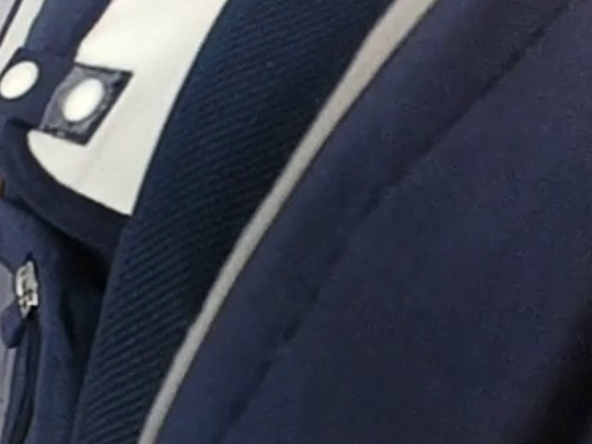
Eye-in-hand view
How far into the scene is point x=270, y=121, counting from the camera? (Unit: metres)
It's 0.14 m away.
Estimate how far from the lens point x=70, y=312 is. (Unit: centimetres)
17 cm or so.
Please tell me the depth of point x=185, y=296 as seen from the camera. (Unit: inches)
Somewhere near 5 in.
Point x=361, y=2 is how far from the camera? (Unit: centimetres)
Roughly 14 cm.
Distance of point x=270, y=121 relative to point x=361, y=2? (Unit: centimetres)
Somewhere around 3 cm.
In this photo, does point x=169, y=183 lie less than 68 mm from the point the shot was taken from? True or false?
False.
